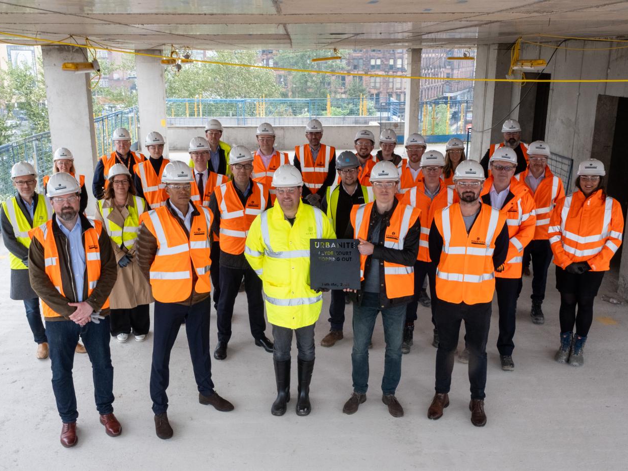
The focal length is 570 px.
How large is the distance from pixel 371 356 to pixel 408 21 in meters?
3.32

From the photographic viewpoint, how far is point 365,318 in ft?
14.4

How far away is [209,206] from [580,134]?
6028 mm

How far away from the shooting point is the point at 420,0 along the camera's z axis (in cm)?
367

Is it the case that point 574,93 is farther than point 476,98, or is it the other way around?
point 476,98

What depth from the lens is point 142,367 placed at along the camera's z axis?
5.26m

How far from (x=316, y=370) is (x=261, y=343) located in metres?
0.71

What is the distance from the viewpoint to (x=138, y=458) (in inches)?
157

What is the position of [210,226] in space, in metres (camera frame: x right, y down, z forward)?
(-0.80, -0.07, 4.39)

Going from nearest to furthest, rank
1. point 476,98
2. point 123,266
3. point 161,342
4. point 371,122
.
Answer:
point 161,342 → point 123,266 → point 476,98 → point 371,122

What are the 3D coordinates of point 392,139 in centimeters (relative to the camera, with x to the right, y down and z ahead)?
(100, -122, 728)

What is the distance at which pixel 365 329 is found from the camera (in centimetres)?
441

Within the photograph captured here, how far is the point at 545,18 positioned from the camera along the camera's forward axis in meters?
4.94

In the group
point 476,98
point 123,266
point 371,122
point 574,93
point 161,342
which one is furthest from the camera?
point 371,122

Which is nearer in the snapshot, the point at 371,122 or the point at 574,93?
the point at 574,93

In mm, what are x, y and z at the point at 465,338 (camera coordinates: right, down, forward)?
(1172, 803, 4447)

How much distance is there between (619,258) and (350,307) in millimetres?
4416

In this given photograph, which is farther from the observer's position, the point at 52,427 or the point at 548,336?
the point at 548,336

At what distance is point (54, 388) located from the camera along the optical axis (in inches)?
162

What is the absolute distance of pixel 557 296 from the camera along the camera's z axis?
23.3ft

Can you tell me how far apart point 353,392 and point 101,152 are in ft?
47.8

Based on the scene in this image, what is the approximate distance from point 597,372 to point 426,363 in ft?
4.98

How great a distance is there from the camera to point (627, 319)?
21.0 feet
